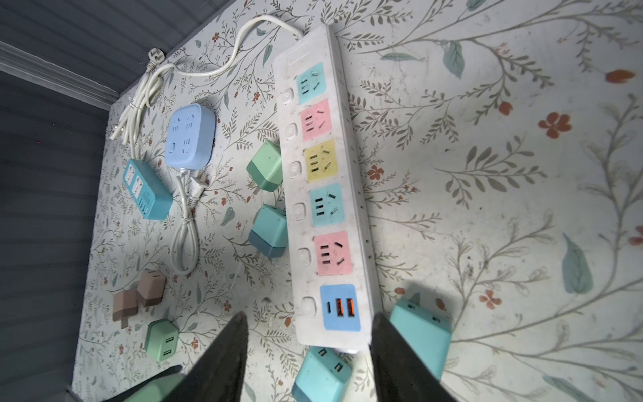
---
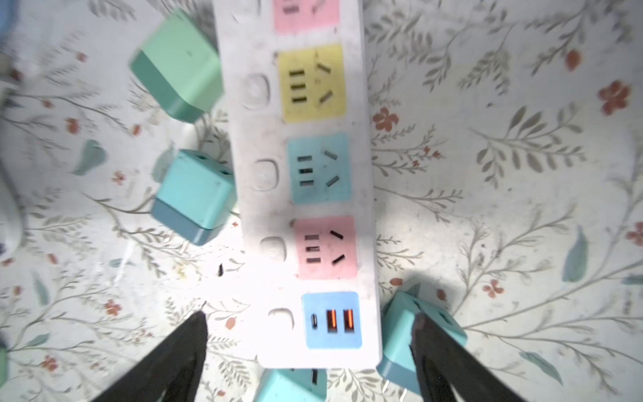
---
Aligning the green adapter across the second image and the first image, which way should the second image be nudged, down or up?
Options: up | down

down

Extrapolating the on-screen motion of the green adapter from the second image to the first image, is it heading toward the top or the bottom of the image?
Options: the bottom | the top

the bottom

